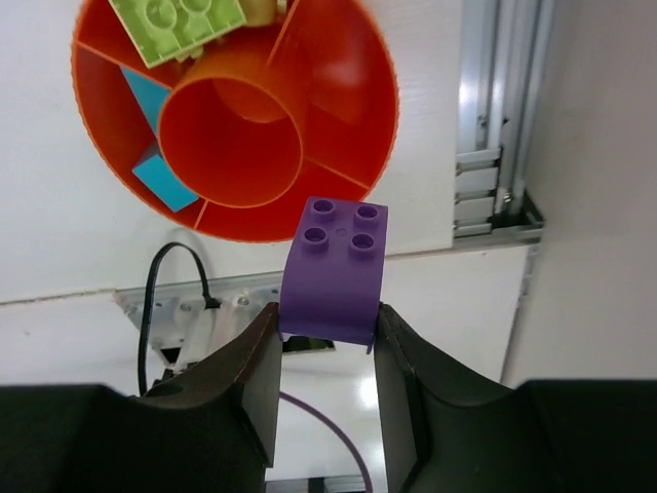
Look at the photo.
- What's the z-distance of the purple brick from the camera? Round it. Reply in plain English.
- The purple brick is at a depth of 14 centimeters.
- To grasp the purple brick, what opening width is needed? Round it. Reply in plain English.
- Measured across, the purple brick comes to 3 centimeters.
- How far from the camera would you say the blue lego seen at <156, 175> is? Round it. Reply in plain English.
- The blue lego seen at <156, 175> is at a depth of 21 centimeters.
